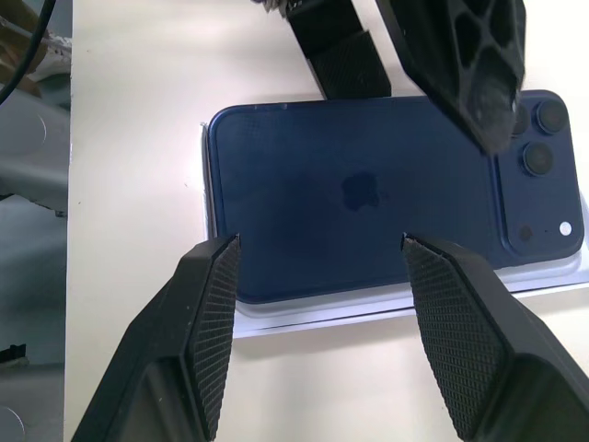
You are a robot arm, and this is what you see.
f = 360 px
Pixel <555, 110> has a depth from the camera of 6.5in.
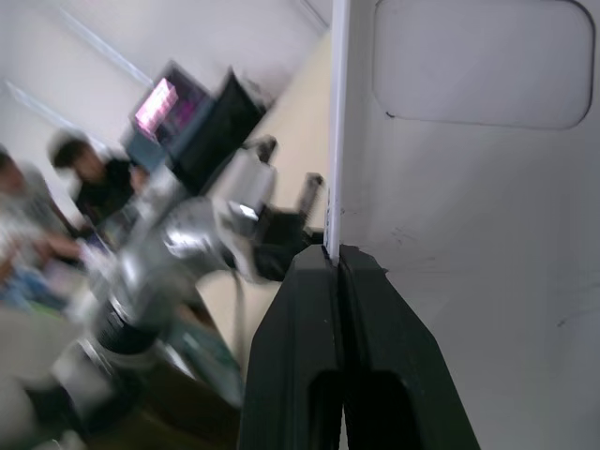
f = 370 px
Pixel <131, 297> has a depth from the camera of 12.1in.
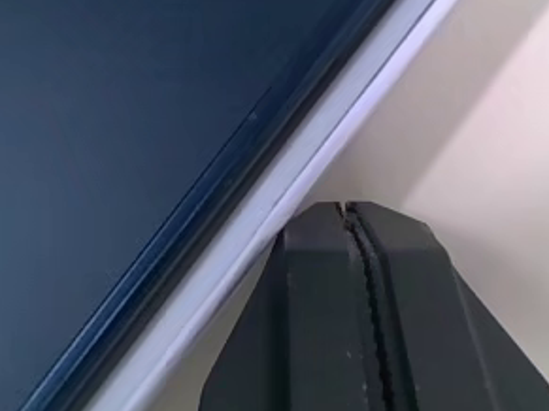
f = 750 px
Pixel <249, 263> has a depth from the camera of 3.3in.
